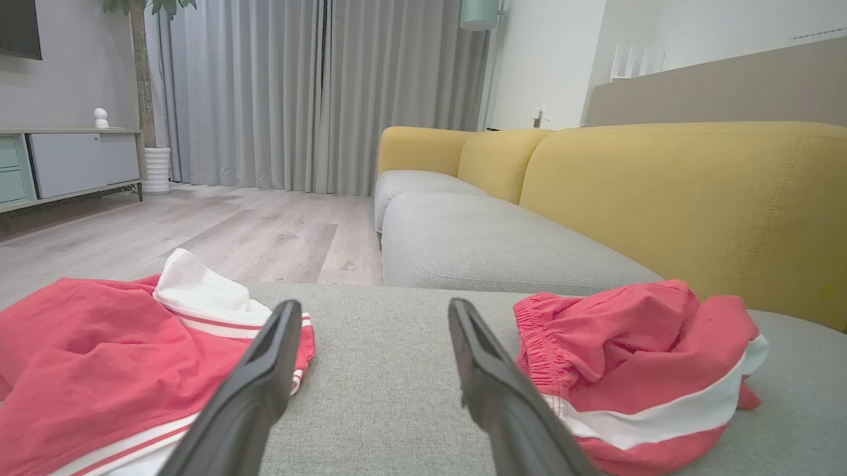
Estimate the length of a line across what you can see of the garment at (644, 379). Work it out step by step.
Real size ≈ 13.4 cm
Opposite edges: (635, 284), (654, 475)
Size in the image = √((654 - 635)² + (475 - 284)²) = 192 px
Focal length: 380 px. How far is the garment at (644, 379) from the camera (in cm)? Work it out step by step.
Depth = focal length × real size / size in the image = 380 × 13.4 / 192 = 26.5 cm
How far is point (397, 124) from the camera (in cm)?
358.1
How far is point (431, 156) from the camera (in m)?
2.812
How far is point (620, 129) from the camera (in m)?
1.126
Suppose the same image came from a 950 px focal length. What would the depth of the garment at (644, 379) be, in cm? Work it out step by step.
Depth = focal length × real size / size in the image = 950 × 13.4 / 192 = 66.3 cm
